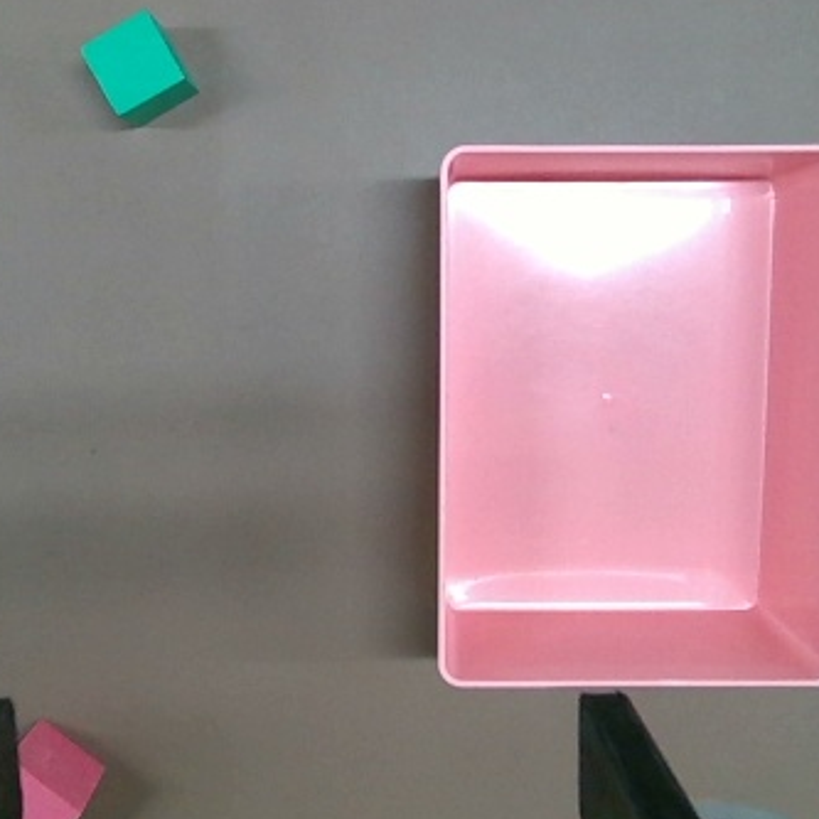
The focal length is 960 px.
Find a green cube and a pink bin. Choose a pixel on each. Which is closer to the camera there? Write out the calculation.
Green cube: pixel (141, 75), depth ~ 58.4 cm
Pink bin: pixel (648, 311), depth ~ 64.5 cm
Depths: 58.4 < 64.5
Closer to the camera: green cube
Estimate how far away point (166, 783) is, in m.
0.693
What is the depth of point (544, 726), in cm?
68.1
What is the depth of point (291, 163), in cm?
64.1
